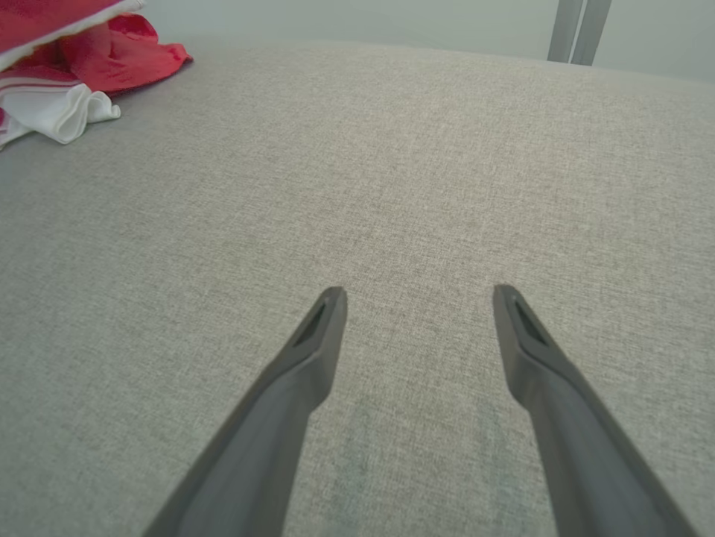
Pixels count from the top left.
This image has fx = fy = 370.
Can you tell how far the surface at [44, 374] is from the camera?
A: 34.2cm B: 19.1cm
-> B
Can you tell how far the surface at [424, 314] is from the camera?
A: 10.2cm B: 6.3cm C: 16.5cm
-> C
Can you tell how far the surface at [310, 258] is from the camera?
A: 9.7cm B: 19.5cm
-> B
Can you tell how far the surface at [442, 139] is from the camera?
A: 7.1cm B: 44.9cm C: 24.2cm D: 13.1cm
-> C
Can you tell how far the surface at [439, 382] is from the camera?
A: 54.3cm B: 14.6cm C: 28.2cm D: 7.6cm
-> B
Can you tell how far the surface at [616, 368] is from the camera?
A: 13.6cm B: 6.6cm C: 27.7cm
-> A
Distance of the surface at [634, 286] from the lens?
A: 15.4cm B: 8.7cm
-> A
